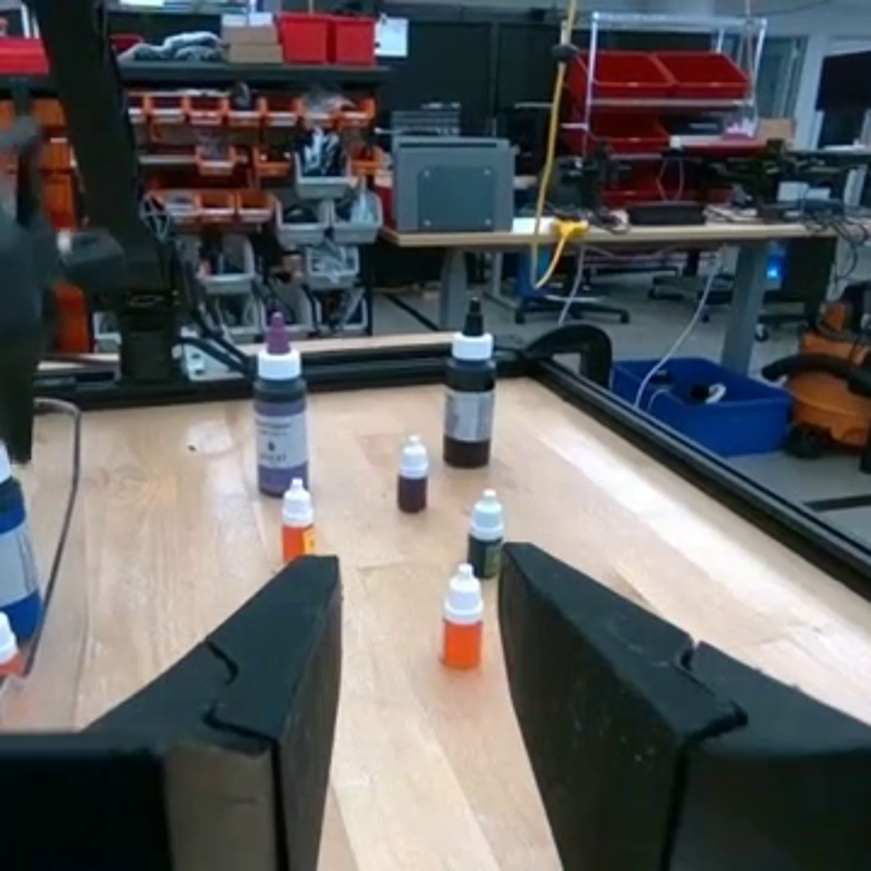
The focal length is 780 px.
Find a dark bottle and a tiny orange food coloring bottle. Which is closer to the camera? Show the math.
Dark bottle: at (473, 371), depth ~ 55.0 cm
Tiny orange food coloring bottle: at (463, 603), depth ~ 35.2 cm
Compare the depths: 35.2 < 55.0
Closer to the camera: tiny orange food coloring bottle
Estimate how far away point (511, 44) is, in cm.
345.6
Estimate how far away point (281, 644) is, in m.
0.073
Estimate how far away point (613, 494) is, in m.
0.531
